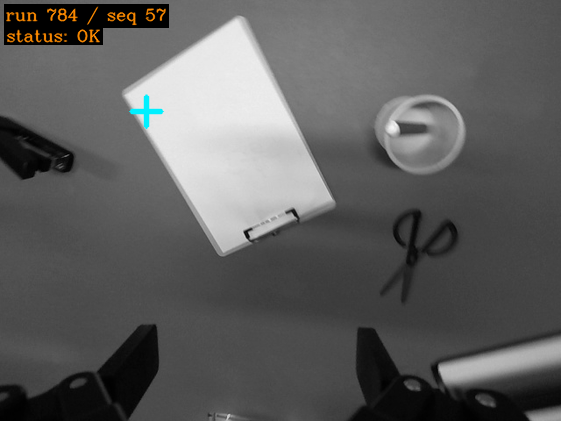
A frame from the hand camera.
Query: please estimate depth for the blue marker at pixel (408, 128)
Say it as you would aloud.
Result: forty-one centimetres
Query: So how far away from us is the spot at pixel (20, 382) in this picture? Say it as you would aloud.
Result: seventy-six centimetres
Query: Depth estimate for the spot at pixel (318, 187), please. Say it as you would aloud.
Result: fifty-three centimetres
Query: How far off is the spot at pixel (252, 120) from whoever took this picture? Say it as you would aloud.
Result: fifty-one centimetres
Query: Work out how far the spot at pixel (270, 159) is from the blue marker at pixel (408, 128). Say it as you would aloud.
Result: twenty-one centimetres
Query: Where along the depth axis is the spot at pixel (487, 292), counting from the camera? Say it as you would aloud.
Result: fifty-five centimetres
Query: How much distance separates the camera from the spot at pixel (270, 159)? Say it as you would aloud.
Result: fifty-three centimetres
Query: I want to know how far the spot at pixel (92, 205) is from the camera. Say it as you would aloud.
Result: sixty centimetres
